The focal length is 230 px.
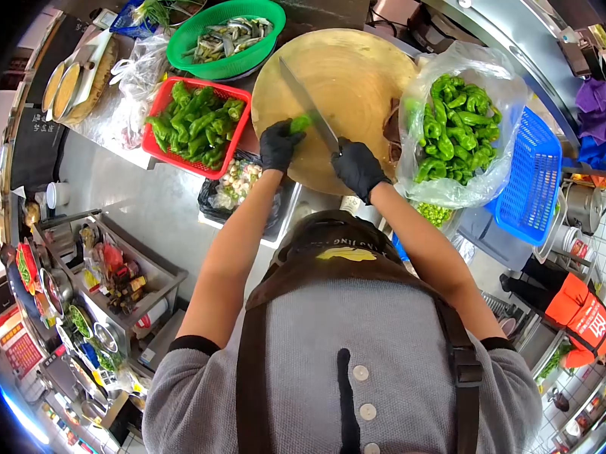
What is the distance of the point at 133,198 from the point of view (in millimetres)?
1473

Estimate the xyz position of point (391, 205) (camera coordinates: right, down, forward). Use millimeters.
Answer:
(138, -34, 347)

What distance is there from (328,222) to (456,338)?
38.9cm

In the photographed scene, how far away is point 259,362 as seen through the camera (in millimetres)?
162

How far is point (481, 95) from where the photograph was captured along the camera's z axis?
1.343 ft

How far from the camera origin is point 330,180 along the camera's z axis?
506 mm

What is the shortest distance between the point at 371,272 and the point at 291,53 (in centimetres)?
53.1

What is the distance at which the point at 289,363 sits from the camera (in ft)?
0.521

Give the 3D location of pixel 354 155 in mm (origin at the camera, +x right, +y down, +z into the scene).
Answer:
(83, -119, 366)

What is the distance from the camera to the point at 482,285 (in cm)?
159.2

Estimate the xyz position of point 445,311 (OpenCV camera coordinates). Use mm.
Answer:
(137, 83, 185)

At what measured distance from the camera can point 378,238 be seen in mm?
470

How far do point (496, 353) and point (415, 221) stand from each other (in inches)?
9.07

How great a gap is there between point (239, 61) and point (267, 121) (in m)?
0.179

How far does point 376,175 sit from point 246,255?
250 millimetres

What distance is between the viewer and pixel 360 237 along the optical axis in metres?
0.459

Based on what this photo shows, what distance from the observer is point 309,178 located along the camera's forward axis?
0.516 meters

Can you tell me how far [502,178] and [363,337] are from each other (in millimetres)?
459
